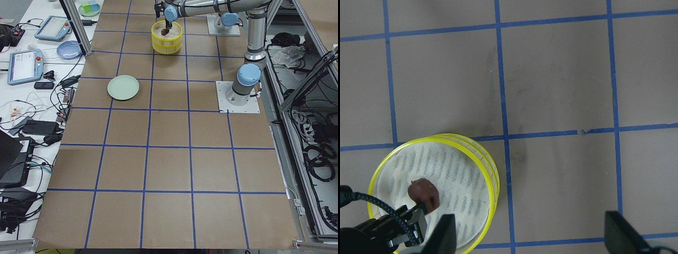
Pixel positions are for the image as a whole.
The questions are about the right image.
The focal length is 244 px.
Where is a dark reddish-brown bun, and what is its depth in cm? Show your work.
Position in the image: (425, 193)
Opposite edges: (411, 182), (438, 206)
Span in pixels = sqrt((438 - 411)^2 + (206 - 182)^2) = 36 px
True span ≈ 6.4 cm
Depth = focal length * true span / span in pixels = 244 * 6.4 / 36 = 43.4 cm
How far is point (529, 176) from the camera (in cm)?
53.4
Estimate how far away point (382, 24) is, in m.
0.528
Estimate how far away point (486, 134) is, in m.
0.532
